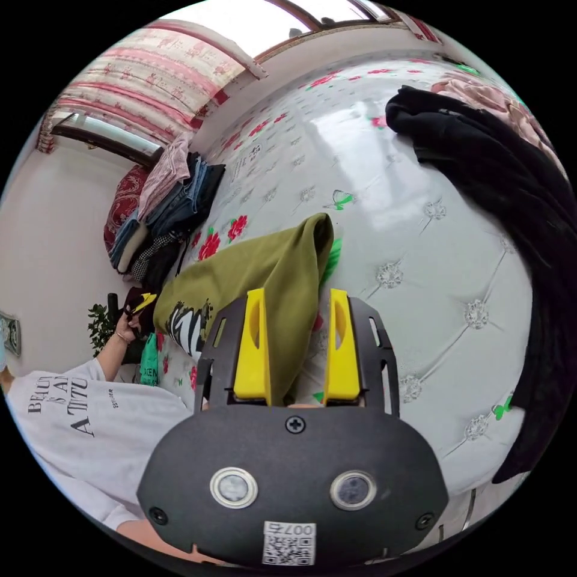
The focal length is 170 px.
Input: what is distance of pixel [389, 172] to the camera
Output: 0.284 m
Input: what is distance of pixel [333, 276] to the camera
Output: 0.316 m
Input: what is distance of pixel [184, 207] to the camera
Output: 0.751 m
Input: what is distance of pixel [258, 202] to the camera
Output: 0.552 m
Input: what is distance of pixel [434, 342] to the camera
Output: 0.190 m
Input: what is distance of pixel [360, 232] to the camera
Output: 0.302 m
